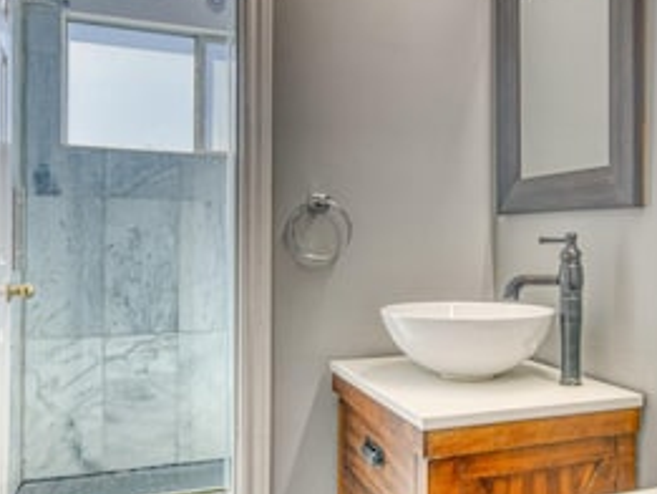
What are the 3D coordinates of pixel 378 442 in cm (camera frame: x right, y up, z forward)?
(12, -43, 150)

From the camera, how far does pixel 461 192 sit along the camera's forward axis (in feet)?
6.39

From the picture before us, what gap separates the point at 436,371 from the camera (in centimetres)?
150

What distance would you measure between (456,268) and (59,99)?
2087 millimetres

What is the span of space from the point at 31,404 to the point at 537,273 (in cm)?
231

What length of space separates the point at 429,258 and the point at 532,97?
526mm

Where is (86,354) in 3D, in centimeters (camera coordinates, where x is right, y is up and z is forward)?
(-101, -47, 323)

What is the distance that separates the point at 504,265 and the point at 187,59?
2.03m

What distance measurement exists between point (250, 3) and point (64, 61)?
1.70 meters

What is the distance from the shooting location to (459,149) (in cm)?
195

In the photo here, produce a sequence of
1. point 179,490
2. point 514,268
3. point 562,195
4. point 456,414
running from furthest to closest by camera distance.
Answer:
point 179,490, point 514,268, point 562,195, point 456,414

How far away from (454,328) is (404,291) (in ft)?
1.69

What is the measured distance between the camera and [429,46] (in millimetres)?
1930

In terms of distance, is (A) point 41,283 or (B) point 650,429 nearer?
(B) point 650,429

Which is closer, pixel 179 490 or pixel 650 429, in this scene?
pixel 650 429

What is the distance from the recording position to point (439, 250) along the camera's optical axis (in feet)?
6.34

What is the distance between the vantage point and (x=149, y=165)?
3298mm

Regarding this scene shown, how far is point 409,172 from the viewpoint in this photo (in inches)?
75.4

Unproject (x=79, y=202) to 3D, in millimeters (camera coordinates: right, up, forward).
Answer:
(-1038, 188, 3244)

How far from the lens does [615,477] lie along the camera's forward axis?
1.32 m

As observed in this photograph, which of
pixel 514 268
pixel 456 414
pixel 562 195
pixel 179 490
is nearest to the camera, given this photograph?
pixel 456 414

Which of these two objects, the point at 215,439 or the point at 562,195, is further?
the point at 215,439

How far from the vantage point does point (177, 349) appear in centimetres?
329
